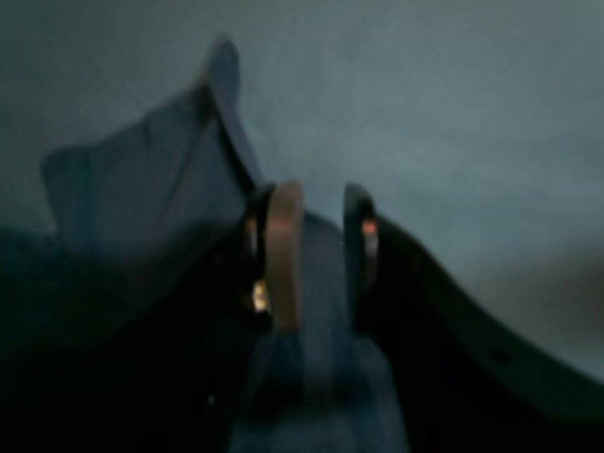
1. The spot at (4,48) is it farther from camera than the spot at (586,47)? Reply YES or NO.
YES
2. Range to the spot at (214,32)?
about 238 mm
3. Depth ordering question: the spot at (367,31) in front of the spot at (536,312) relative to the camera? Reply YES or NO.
NO
